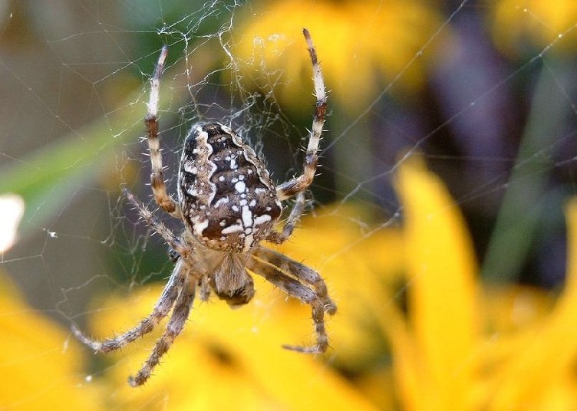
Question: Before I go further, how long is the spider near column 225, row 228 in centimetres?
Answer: 3.5 cm.

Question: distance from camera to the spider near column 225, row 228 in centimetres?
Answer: 7.7 cm.

